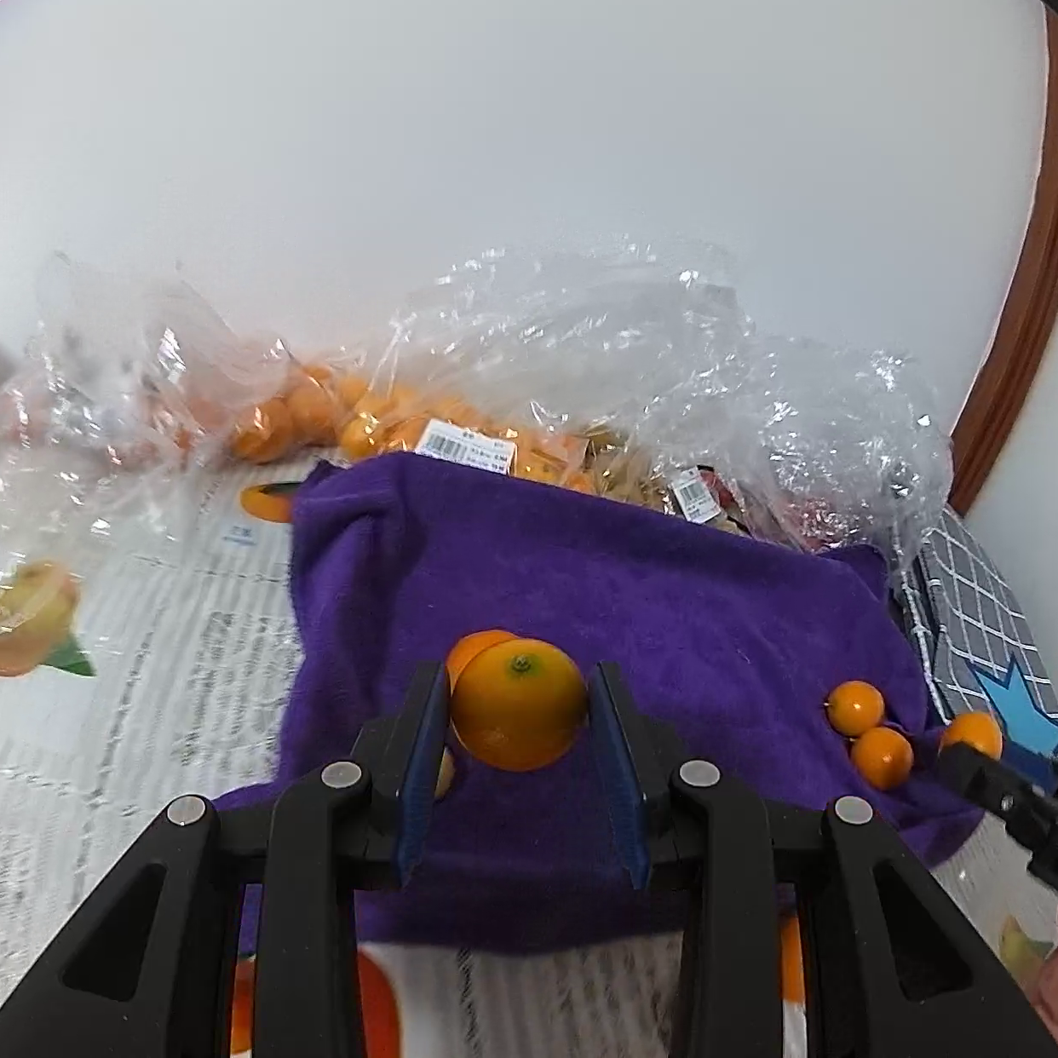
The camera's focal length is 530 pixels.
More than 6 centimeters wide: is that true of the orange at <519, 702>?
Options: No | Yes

No

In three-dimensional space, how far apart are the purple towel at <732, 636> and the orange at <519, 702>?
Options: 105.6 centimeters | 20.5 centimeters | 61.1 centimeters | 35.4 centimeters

20.5 centimeters

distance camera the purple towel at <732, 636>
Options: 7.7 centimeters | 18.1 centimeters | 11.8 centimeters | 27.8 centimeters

27.8 centimeters

